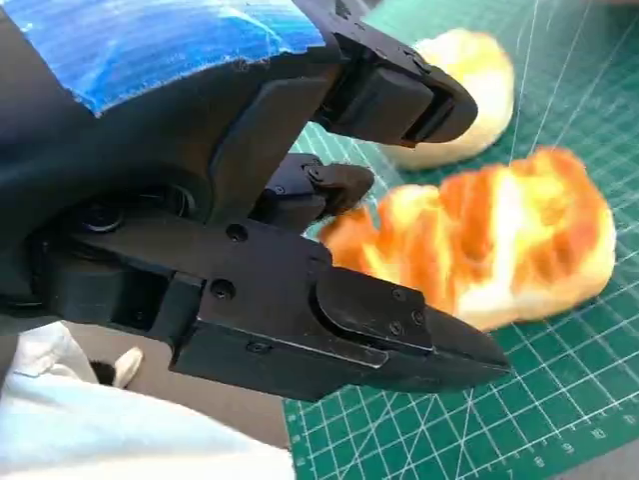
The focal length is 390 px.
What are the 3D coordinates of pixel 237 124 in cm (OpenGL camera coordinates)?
(-1.4, 2.0, -6.5)

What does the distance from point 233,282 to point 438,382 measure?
0.052 meters

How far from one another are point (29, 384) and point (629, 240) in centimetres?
34.4

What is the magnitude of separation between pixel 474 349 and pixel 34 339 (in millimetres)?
331

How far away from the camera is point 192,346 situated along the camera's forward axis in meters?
0.065

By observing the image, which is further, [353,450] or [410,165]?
[410,165]

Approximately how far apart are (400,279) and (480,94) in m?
0.121

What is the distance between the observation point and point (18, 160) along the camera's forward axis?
50 mm

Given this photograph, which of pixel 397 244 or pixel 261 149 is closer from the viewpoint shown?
pixel 261 149

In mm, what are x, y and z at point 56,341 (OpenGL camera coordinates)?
(-217, -82, -321)

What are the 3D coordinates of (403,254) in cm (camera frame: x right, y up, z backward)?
(2.9, -0.4, -13.3)

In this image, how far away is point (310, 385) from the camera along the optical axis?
76 mm

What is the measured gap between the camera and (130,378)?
1539 millimetres

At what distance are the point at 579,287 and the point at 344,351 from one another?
0.085 meters

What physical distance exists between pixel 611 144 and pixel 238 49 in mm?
181

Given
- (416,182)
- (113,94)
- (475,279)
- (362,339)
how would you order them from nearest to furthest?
(113,94)
(362,339)
(475,279)
(416,182)

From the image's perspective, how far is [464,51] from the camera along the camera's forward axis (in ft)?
0.662

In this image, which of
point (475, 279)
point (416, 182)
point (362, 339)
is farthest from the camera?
point (416, 182)

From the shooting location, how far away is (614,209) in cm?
15.3

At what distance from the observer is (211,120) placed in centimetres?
6.2

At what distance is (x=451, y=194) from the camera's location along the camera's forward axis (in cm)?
13.3

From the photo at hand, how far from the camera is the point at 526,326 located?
0.474ft

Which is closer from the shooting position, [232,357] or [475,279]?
[232,357]
